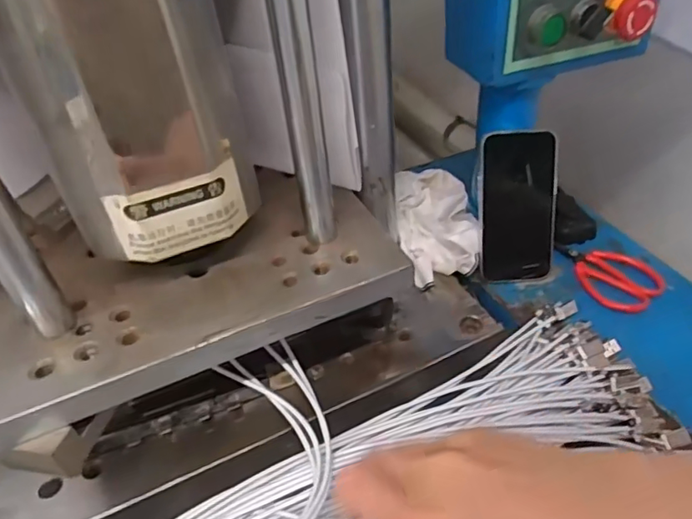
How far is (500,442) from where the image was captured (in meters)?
0.26

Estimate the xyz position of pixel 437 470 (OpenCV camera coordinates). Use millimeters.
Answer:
(42, 96, 247)

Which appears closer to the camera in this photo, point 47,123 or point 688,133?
point 47,123

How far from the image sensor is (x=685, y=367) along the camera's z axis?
45.7 centimetres

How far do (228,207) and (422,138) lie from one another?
1252mm

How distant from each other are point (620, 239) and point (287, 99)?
42.2 centimetres

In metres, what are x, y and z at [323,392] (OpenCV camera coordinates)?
(-0.018, 0.116, 0.481)

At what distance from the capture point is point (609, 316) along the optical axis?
0.50 metres

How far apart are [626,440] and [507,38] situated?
12.80 inches

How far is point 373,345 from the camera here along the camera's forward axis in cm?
50.2

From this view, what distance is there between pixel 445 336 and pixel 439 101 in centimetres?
106.8

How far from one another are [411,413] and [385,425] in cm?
2.3

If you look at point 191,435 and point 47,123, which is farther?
point 191,435

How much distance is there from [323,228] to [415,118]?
3.917 feet

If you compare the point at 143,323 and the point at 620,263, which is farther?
the point at 620,263

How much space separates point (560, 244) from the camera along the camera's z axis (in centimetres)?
57.8

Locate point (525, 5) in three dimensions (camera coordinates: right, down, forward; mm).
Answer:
(142, -200, 426)

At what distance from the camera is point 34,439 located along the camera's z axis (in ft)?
1.14

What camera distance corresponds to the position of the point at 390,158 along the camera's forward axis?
49.1 cm

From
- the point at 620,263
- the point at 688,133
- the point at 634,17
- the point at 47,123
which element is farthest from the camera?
the point at 688,133

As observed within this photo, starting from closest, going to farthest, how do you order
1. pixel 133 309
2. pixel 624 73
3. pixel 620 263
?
pixel 133 309 → pixel 620 263 → pixel 624 73

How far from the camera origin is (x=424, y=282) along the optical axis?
54.7 cm

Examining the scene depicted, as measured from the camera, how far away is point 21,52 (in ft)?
1.10
